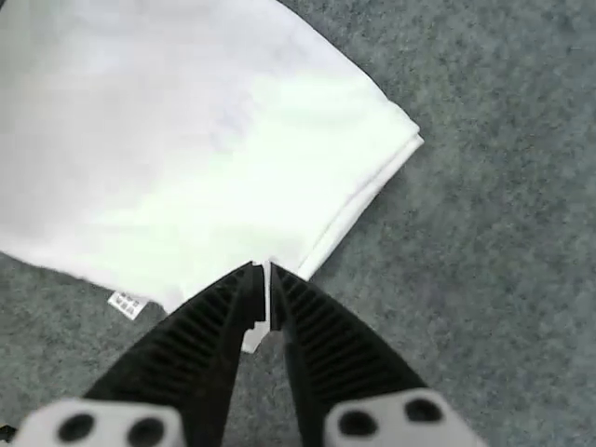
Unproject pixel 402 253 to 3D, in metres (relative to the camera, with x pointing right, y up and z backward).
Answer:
(0.060, -0.020, -0.231)

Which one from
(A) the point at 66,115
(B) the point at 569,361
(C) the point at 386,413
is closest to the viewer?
(C) the point at 386,413

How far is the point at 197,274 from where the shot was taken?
0.22 metres

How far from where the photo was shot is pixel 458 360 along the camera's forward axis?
0.25 meters

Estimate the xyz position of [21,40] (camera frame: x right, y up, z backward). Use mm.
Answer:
(-117, 77, -183)

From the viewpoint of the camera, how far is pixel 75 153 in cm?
19.7

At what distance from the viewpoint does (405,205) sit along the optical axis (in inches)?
8.87

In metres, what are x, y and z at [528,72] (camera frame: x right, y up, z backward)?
(0.121, 0.075, -0.219)

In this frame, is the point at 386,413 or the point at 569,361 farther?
the point at 569,361

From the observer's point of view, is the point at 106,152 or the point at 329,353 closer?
the point at 329,353

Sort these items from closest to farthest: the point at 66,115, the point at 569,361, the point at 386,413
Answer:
the point at 386,413 < the point at 66,115 < the point at 569,361

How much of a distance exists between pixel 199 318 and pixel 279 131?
0.407ft

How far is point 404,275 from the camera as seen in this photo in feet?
0.77

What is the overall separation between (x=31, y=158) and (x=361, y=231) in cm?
16.3

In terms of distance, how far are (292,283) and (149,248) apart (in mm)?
114

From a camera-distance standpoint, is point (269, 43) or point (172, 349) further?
point (269, 43)

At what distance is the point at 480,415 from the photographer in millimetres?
263

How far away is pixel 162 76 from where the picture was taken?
19.5 cm

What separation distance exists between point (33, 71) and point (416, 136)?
18.2 centimetres

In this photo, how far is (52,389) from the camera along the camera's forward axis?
0.729 feet

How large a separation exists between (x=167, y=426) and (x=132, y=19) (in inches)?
6.93

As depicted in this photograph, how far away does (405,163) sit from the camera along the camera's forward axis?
0.22 m

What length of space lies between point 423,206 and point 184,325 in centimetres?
16.1
